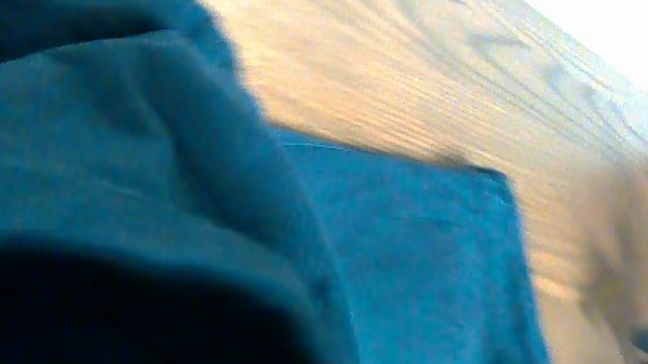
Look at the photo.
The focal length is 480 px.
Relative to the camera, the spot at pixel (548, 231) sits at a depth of 51.1 centimeters.
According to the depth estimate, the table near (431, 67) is 45.2 centimeters from the camera.
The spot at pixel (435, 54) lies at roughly 46.2 centimeters from the camera.
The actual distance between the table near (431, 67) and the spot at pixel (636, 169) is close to 41.6 centimeters.
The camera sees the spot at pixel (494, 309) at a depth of 42.2 centimeters.
